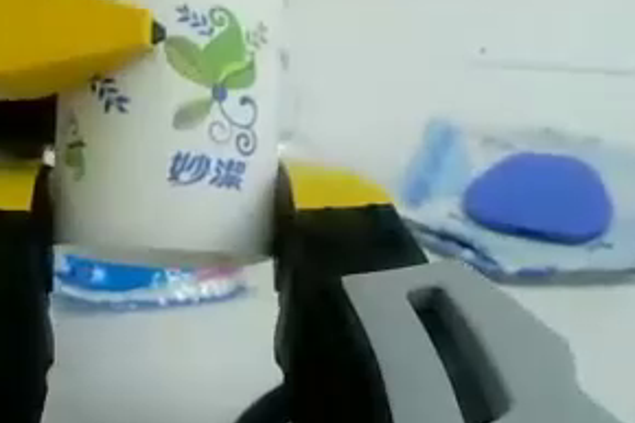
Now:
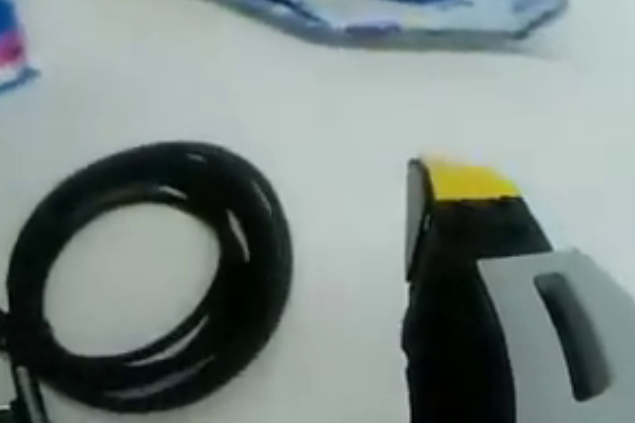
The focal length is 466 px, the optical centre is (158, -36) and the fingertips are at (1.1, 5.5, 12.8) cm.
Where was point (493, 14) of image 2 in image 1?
[626, 253]
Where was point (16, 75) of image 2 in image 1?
[229, 290]
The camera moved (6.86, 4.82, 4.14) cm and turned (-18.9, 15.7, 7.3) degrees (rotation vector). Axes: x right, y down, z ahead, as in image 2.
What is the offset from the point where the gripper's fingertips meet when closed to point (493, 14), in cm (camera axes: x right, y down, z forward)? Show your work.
Same point in image 1: (626, 253)
Lens distortion: too large to triangulate
Estimated depth: about 17.3 cm
Right of the camera: about 15.4 cm
Down from the camera: about 2.3 cm
From the fingertips = (right, down, depth) - fingertips = (15.4, 2.3, 17.3) - (1.1, 5.5, 12.8) = (14.3, -3.2, 4.5) cm
Between the fingers? no
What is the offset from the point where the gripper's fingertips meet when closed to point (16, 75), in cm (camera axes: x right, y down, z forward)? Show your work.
Same point in image 1: (229, 290)
Lens distortion: too large to triangulate
Estimated depth: about 24.3 cm
Right of the camera: about -7.8 cm
Down from the camera: about 6.1 cm
From the fingertips = (right, down, depth) - fingertips = (-7.8, 6.1, 24.3) - (1.1, 5.5, 12.8) = (-8.9, 0.6, 11.5) cm
Between the fingers? no
